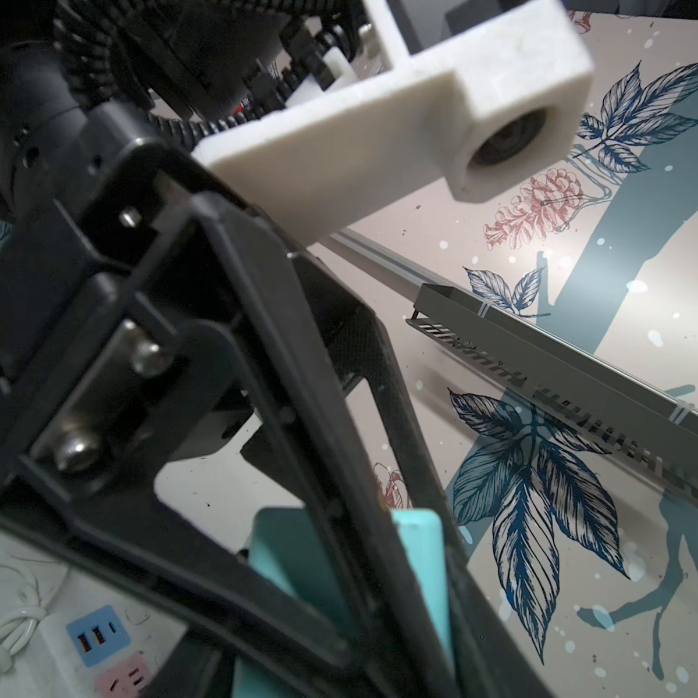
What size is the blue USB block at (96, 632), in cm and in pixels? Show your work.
Physical size ~ 3.3 cm
Endpoints: (87, 615), (110, 656)
Apparent size = sqrt((110 - 87)**2 + (656 - 615)**2) = 47 px
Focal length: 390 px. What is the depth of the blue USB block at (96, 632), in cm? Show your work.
Distance from the camera = focal length * physical size / apparent size = 390 * 3.3 / 47 = 27.4 cm
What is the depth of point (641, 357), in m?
0.56
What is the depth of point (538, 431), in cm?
61.4
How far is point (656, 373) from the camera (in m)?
0.55
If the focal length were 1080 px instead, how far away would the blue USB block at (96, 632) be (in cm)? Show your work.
Distance from the camera = focal length * physical size / apparent size = 1080 * 3.3 / 47 = 75.8 cm
